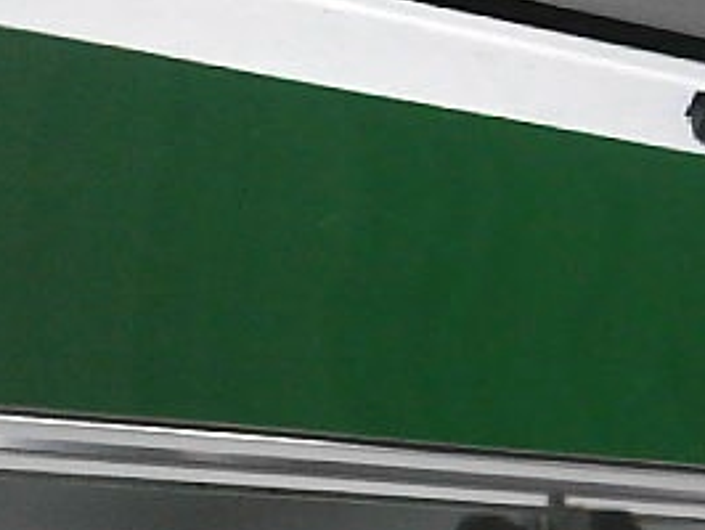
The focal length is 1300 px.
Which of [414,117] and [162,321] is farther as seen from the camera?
[414,117]

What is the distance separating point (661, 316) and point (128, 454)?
0.169 meters

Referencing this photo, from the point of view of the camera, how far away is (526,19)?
647 mm

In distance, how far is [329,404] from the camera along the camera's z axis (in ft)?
1.134

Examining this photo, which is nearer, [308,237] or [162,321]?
[162,321]

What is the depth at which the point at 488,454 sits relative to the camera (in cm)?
34.8

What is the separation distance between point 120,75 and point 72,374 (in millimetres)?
124

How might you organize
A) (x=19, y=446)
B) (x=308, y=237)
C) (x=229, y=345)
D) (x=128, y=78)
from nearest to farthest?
(x=19, y=446), (x=229, y=345), (x=308, y=237), (x=128, y=78)

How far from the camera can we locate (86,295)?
0.356 meters

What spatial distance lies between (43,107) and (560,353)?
0.557ft

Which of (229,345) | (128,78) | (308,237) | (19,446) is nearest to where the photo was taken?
(19,446)

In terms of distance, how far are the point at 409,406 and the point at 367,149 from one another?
0.107 meters

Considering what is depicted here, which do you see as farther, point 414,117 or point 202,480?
point 414,117

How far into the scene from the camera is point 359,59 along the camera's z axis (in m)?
0.588

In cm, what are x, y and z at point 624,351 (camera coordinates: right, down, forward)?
(8.2, 2.6, 38.6)

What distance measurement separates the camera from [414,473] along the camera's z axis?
1.143 ft

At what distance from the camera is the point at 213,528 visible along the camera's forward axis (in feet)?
1.298

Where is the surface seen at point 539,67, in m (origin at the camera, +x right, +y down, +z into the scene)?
(0.089, -0.095, 0.621)

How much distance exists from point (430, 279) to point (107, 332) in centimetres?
9.6

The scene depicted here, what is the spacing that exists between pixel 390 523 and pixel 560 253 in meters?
0.102

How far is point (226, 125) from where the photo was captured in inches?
16.50

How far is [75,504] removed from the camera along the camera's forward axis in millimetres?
391

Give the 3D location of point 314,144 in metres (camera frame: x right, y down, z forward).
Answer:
(-0.012, -0.038, 0.423)
